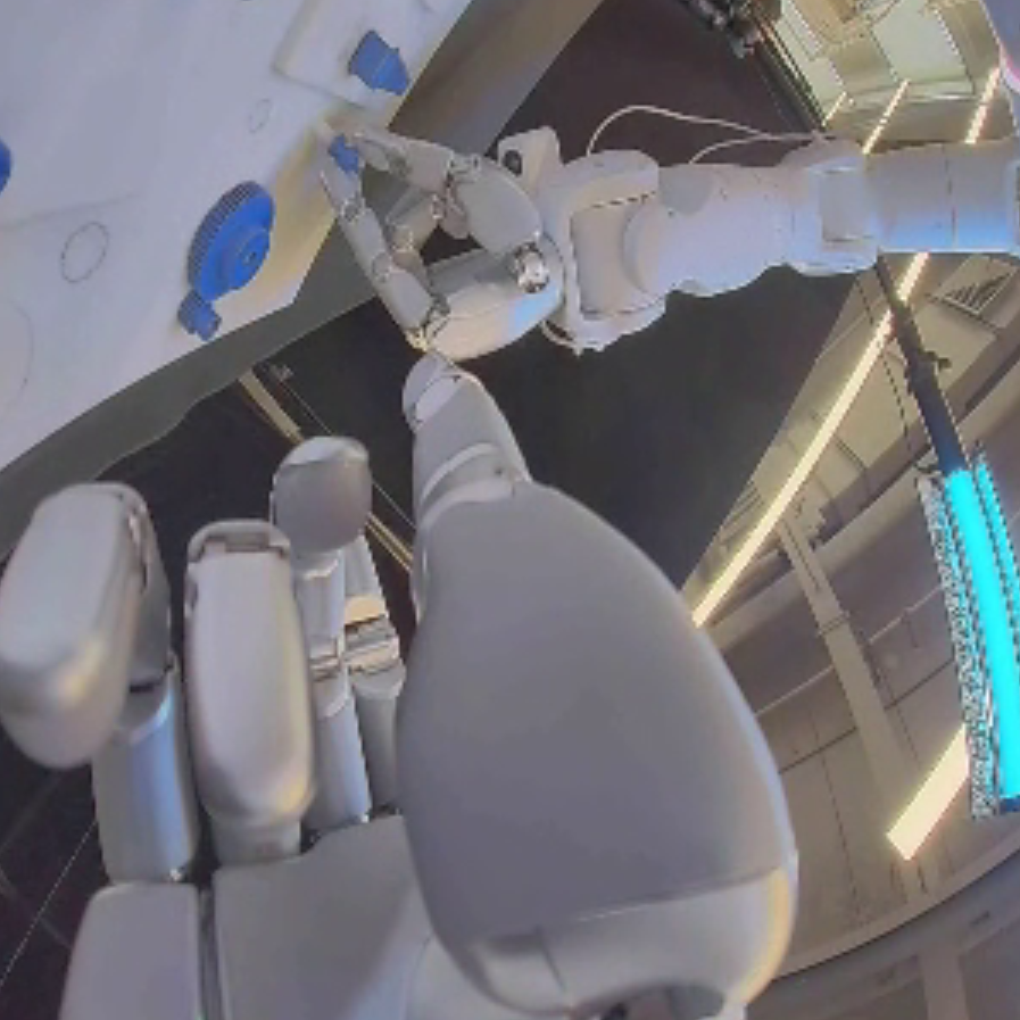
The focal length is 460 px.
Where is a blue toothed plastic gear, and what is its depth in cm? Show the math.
Location: (230, 247)
Edge pixels: (181, 318), (265, 193)
Apparent size = √((265 - 181)² + (318 - 193)²) = 151 px
Real size ≈ 7.6 cm
Distance = focal length × real size / apparent size = 460 × 7.6 / 151 = 23.2 cm
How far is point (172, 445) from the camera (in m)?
0.771
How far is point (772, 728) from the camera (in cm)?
229.1
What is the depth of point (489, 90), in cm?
46.9
